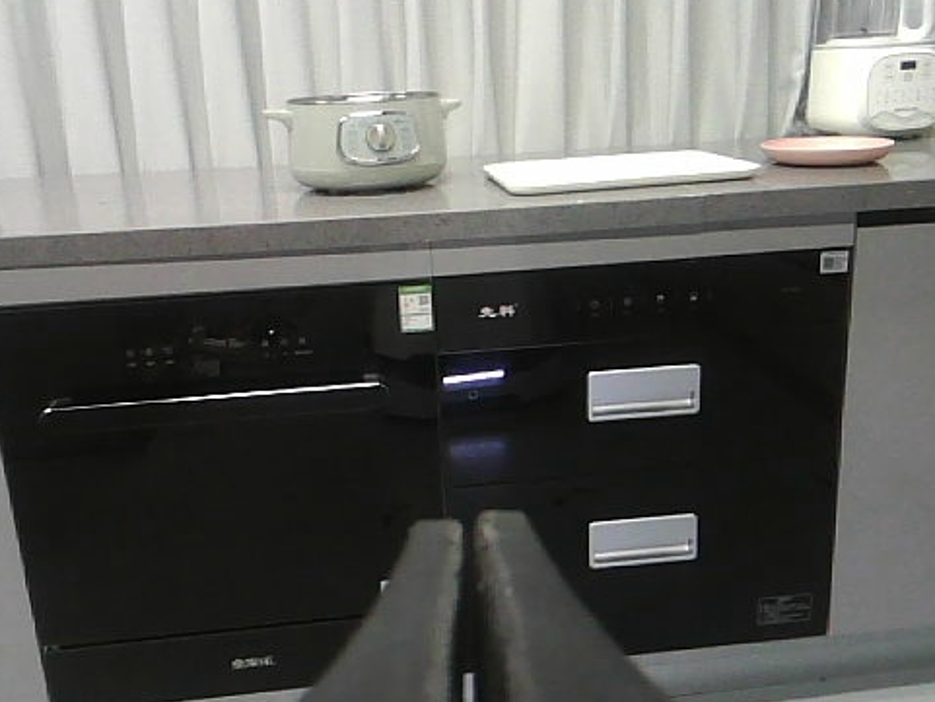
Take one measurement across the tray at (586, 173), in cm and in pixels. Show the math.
Actual span: about 39.4 cm
Endpoints: (491, 180), (757, 163)
Span in pixels = sqrt((757 - 491)^2 + (180 - 163)^2) = 267 px
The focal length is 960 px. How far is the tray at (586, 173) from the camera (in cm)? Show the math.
Distance = focal length * actual span / span in pixels = 960 * 39.4 / 267 = 141.7 cm
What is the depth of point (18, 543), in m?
1.313
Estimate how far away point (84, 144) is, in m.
1.811
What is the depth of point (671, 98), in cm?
186.3
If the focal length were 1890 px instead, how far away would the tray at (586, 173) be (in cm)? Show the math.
Distance = focal length * actual span / span in pixels = 1890 * 39.4 / 267 = 278.9 cm
